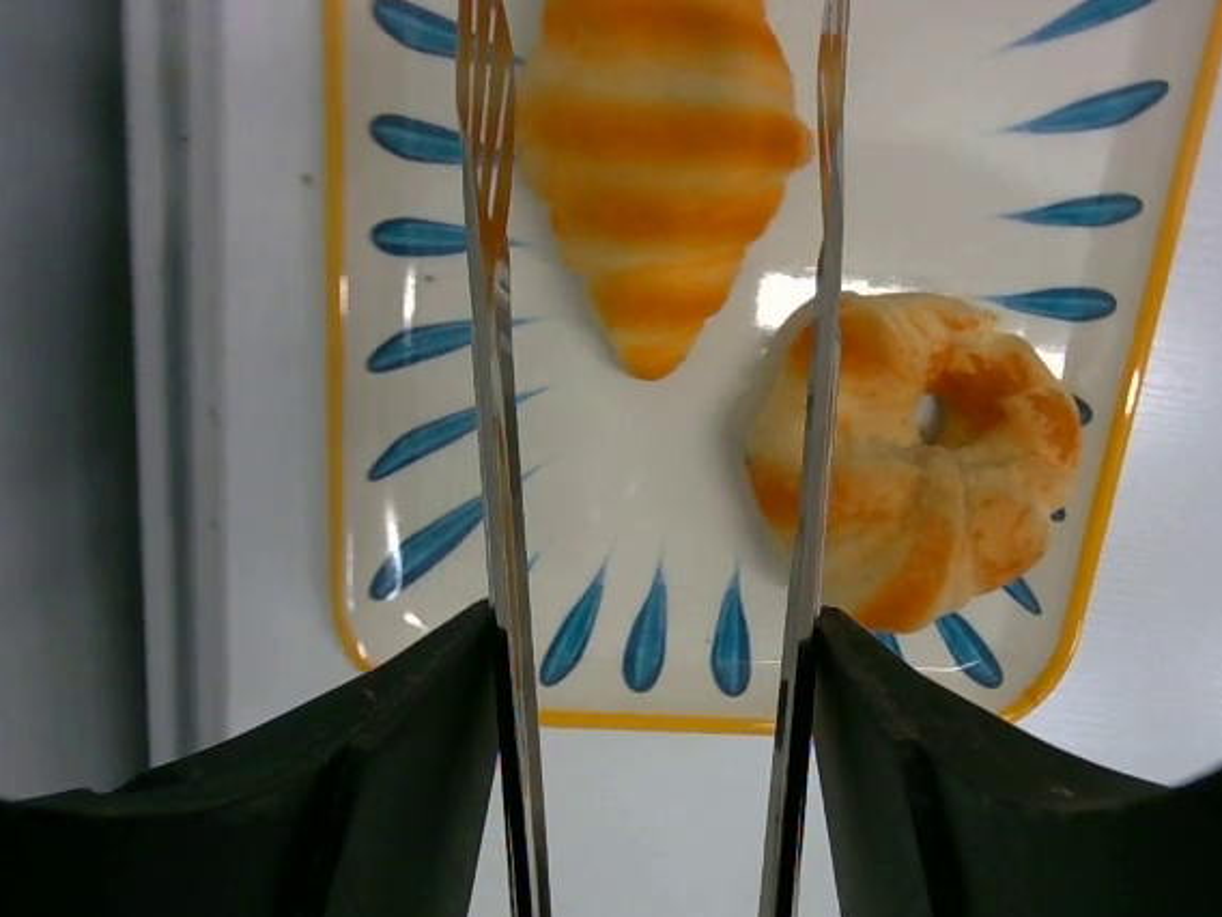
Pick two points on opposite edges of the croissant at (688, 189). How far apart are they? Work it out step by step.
True size ~ 7.1 cm
Edges: (534, 189), (784, 189)
Size in pixels = 784 - 534 = 250 px
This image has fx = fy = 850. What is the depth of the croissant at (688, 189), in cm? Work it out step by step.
Distance from the camera = focal length * true size / size in pixels = 850 * 7.1 / 250 = 24.1 cm
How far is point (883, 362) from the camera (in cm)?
25.5
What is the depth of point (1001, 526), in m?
0.263
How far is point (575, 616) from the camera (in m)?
0.298
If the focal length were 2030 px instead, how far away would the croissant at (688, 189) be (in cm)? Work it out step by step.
Distance from the camera = focal length * true size / size in pixels = 2030 * 7.1 / 250 = 57.7 cm
